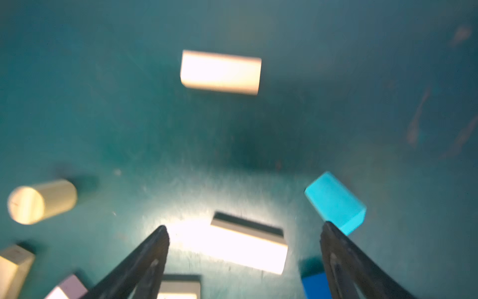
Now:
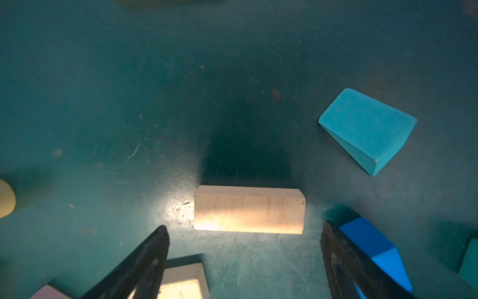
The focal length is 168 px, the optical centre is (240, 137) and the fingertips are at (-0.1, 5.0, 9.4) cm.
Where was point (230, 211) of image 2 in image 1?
[233, 244]
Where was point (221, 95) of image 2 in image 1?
[241, 159]
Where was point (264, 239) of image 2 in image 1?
[252, 273]
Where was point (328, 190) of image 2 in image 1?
[305, 244]
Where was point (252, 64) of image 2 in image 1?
[265, 142]
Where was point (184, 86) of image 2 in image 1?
[217, 147]
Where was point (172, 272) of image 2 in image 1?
[176, 285]
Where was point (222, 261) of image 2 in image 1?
[216, 286]
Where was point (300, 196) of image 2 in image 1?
[284, 243]
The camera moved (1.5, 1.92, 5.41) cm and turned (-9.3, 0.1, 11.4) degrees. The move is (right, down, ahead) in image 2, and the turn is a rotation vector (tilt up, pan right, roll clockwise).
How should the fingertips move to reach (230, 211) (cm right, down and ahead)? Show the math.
In image 1: (233, 244)
Lens distortion: small, but non-square pixels can throw off triangulation
Depth by eye ≈ 10.3 cm
Right of the camera ≈ -0.6 cm
Down from the camera ≈ 4.2 cm
From the fingertips = (right, down, depth) - fingertips = (-0.6, 4.2, 10.3) - (-0.1, 5.0, 9.4) = (-0.5, -0.8, 0.9) cm
Would closing now pinch that exact spot? maybe
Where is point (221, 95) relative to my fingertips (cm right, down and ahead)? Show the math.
In image 1: (241, 159)
Lens distortion: small, but non-square pixels can throw off triangulation
Depth by eye ≈ 11.7 cm
Right of the camera = (x - centre x) × depth / focal length = (221 - 240) × 11.7 / 168 = -1.3 cm
Down from the camera = (y - centre y) × depth / focal length = (95 - 137) × 11.7 / 168 = -2.9 cm
From the fingertips = (right, down, depth) - fingertips = (-1.3, -2.9, 11.7) - (-0.1, 5.0, 9.4) = (-1.2, -7.9, 2.3) cm
Would closing now pinch that exact spot? no
